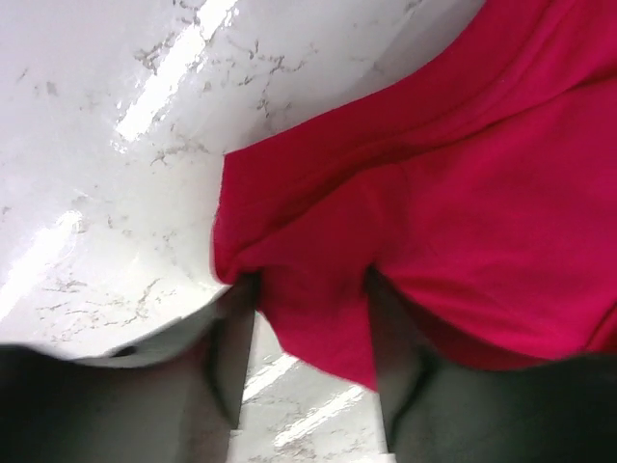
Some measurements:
Q1. How far away does the spot at [269, 416] sit from the point where this was shot?
A1. 20.0 cm.

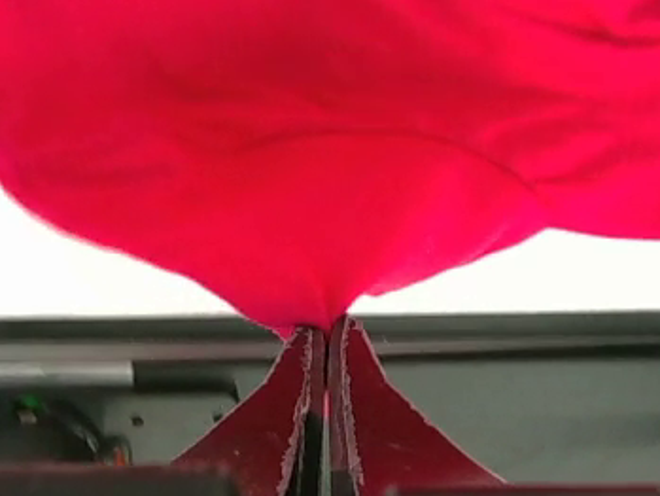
Q2. How far away does the spot at [536, 36] sit from the point where this was shot?
A2. 30.1 cm.

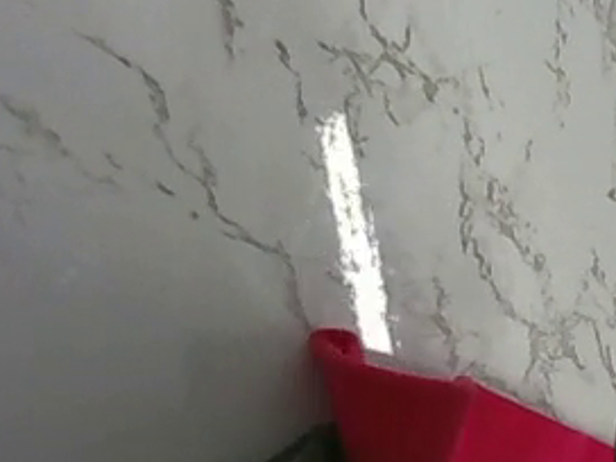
Q3. How far away does the spot at [358, 241] sit from the point where this was shot?
A3. 15.2 cm.

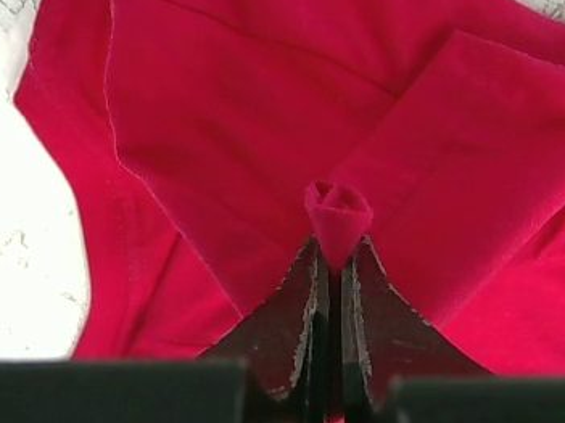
Q4. How far away does the spot at [4, 201] sit from the point where this was shot?
A4. 25.2 cm.

